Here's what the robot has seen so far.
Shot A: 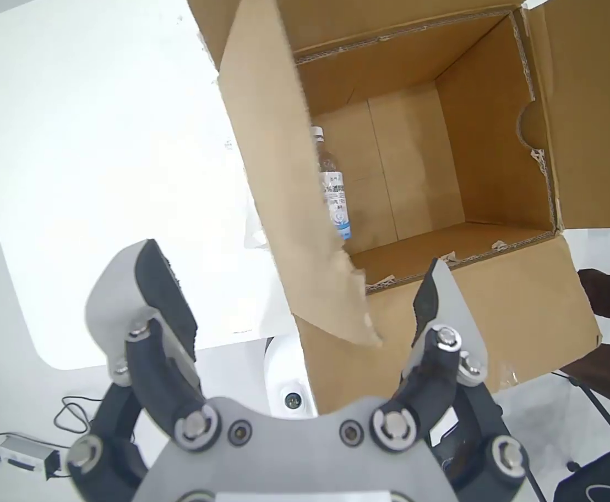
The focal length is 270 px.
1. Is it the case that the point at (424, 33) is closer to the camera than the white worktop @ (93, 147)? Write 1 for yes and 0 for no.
1
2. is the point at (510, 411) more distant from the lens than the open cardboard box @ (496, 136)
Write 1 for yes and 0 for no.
1
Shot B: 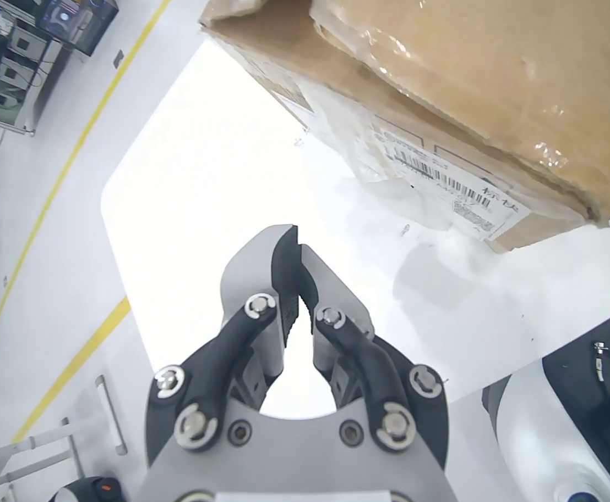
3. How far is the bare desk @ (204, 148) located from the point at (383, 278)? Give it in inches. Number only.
12.7
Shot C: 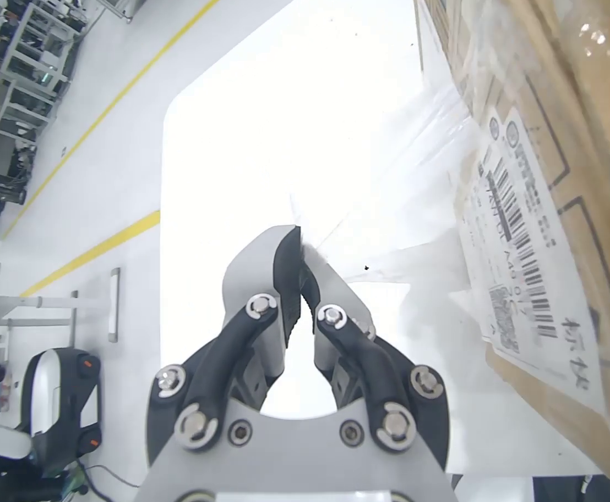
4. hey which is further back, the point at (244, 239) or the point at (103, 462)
point at (103, 462)
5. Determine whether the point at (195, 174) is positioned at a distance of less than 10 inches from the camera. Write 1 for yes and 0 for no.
0
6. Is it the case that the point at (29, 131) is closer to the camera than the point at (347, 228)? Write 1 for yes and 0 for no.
0
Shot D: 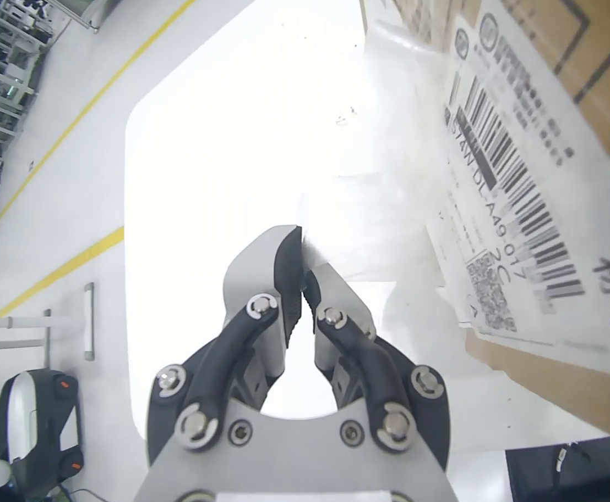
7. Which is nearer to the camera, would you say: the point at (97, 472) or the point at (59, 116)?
point at (97, 472)
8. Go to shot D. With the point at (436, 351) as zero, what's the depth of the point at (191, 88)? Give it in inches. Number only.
8.1
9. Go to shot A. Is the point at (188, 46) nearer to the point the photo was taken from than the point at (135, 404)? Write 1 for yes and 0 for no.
0
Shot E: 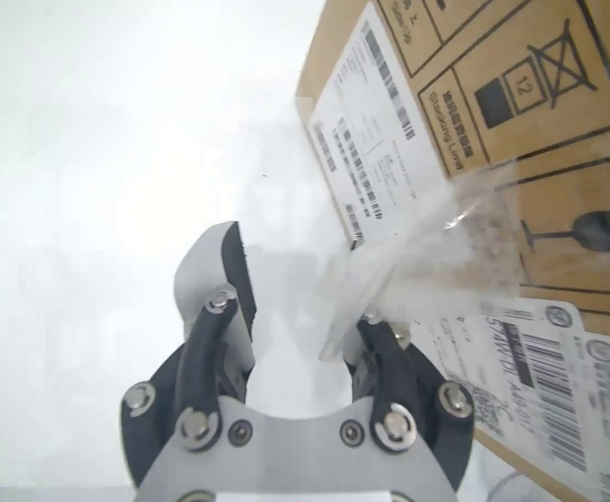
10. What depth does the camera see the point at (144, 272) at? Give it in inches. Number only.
6.4
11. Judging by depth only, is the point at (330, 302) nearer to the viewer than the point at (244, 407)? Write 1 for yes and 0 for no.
0
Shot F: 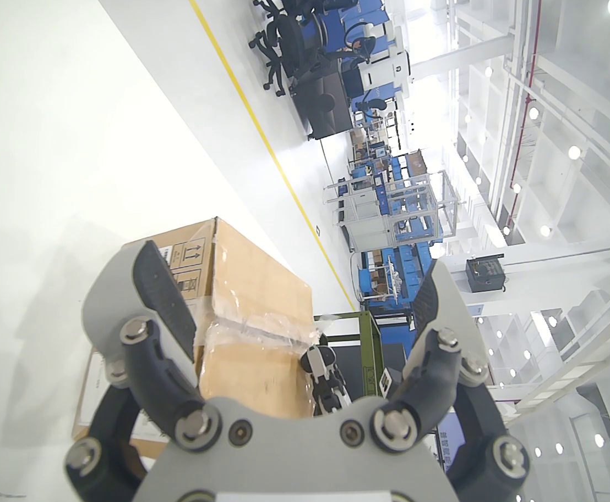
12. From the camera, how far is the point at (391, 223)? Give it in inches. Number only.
176.5
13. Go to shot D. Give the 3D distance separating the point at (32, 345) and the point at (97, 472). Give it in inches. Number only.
42.8
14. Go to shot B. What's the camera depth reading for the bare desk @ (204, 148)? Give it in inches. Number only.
15.5
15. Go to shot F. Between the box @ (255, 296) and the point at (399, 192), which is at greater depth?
point at (399, 192)
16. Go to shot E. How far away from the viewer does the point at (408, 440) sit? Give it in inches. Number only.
2.2
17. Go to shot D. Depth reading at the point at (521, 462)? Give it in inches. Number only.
17.2
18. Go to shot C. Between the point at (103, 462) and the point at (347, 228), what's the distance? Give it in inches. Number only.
83.2
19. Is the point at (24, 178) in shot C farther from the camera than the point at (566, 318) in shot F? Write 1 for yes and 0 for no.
0
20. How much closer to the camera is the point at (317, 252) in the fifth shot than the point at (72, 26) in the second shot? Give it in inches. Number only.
63.7
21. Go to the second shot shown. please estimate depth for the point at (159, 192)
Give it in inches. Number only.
17.3
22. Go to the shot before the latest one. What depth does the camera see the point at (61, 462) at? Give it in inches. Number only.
5.8
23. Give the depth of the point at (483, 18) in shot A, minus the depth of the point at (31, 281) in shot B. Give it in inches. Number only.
-75.8
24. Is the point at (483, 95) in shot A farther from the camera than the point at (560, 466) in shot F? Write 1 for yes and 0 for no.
0
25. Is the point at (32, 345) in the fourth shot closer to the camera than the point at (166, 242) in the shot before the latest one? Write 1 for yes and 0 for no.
0
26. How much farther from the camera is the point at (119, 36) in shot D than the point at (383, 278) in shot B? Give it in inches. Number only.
72.3
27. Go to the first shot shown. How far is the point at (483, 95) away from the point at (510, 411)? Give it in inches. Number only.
58.8
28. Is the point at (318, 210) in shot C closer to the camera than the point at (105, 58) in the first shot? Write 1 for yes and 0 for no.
1
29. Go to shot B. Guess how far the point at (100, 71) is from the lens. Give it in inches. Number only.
74.6
